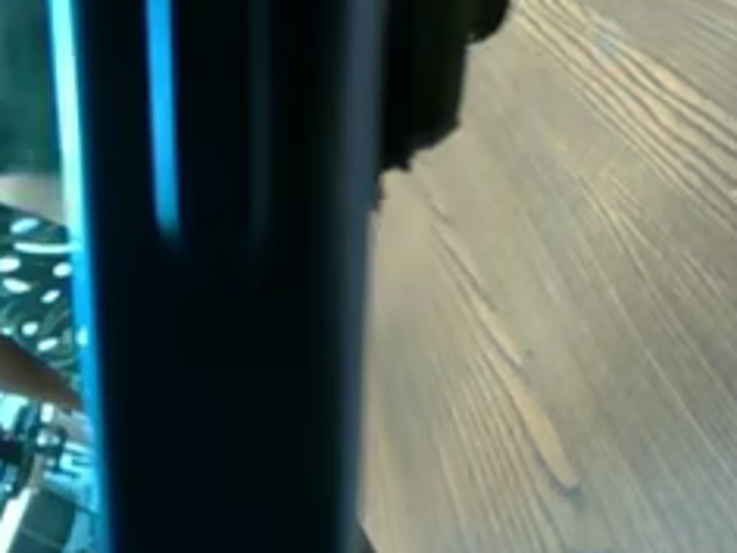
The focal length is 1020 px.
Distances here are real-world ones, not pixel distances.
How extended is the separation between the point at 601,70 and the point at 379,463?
27.1 cm

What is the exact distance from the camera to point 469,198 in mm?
648

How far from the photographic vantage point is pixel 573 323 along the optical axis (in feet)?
1.617

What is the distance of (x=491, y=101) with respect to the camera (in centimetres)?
66.8

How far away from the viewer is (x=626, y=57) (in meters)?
0.528

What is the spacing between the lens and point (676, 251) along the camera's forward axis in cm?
43.9

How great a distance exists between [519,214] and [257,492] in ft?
1.742

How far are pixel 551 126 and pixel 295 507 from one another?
1.766 ft

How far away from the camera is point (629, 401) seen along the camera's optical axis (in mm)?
437

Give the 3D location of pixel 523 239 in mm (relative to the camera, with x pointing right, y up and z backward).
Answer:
(83, 22, -565)

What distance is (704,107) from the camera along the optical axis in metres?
0.452

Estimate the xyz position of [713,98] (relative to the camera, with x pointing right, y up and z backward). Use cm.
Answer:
(14.8, 7.8, -44.7)

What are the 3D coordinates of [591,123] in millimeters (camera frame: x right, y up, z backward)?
(116, 81, -538)

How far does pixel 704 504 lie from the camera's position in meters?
0.378

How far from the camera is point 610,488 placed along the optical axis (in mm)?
430
